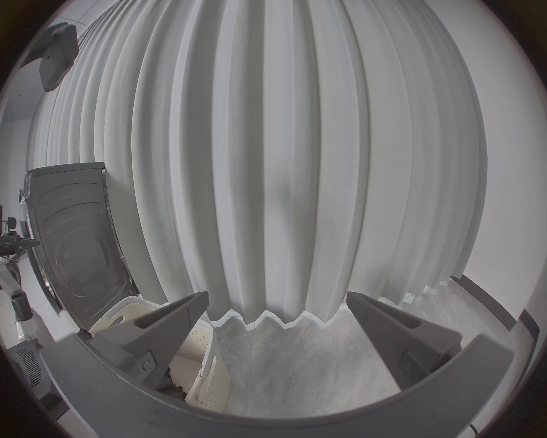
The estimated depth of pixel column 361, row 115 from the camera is 15.0 in.
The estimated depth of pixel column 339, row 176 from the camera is 18.7 in.
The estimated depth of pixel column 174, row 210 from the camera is 22.4 in.
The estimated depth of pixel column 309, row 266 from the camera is 23.6 in.
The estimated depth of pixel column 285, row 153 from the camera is 17.7 in.
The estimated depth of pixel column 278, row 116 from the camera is 16.9 in.
